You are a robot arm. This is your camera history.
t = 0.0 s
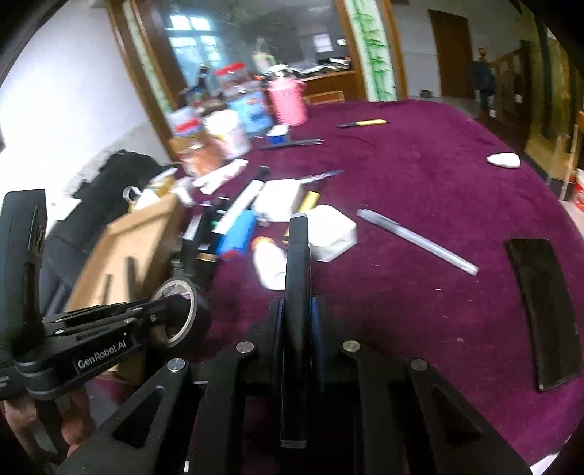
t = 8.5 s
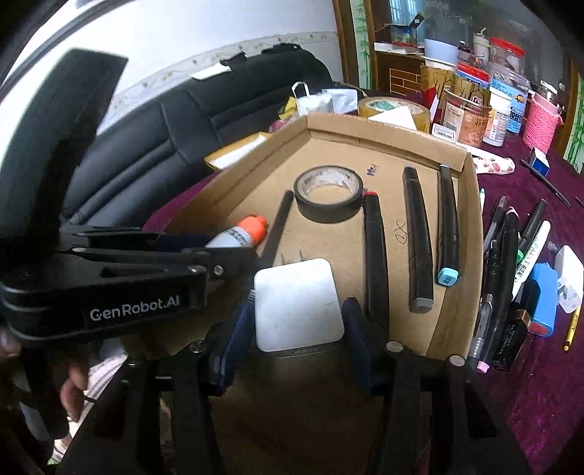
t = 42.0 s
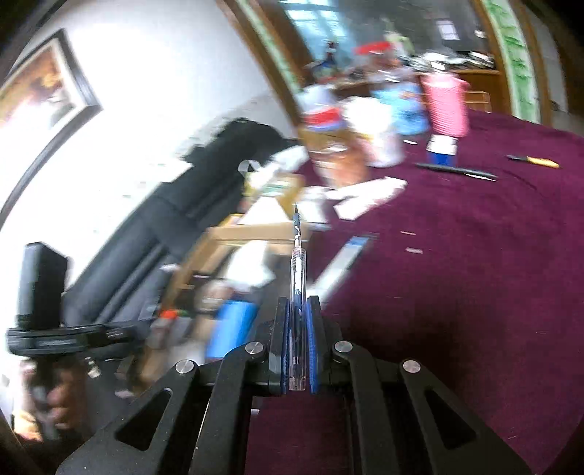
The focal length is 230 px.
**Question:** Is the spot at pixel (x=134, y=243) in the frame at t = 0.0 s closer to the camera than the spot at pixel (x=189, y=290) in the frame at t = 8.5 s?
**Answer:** nope

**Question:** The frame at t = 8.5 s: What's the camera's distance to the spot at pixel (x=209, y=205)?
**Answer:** 18.6 centimeters

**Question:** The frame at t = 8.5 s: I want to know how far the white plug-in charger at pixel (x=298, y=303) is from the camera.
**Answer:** 11.1 centimeters

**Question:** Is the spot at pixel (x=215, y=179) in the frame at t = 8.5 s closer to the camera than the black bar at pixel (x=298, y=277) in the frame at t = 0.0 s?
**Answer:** nope

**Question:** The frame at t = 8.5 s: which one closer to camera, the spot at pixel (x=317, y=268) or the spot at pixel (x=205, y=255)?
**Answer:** the spot at pixel (x=205, y=255)

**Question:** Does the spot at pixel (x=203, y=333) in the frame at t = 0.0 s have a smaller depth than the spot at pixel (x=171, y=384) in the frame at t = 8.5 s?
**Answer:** nope

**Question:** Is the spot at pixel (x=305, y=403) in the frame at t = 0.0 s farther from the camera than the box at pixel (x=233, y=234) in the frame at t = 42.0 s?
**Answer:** nope

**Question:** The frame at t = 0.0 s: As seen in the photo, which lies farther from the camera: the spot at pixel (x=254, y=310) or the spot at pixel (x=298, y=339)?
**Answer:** the spot at pixel (x=254, y=310)

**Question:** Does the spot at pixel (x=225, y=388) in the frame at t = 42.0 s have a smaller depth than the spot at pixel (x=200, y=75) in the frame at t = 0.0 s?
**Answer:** yep

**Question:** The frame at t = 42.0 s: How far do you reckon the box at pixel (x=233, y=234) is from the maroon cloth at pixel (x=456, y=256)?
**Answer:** 32.8 centimeters

